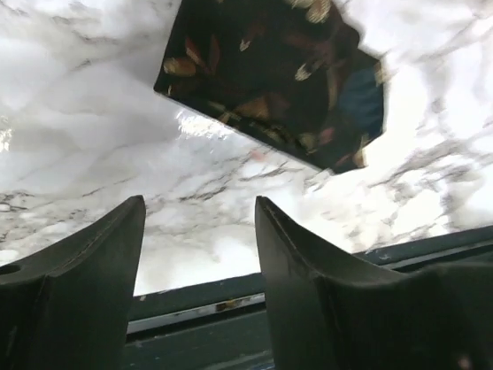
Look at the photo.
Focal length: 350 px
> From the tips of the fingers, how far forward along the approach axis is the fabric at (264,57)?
About 3.7 centimeters.
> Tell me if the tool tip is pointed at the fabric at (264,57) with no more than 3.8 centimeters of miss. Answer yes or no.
No.
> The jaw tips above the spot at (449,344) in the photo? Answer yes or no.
Yes.
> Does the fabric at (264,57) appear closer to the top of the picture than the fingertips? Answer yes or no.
Yes.
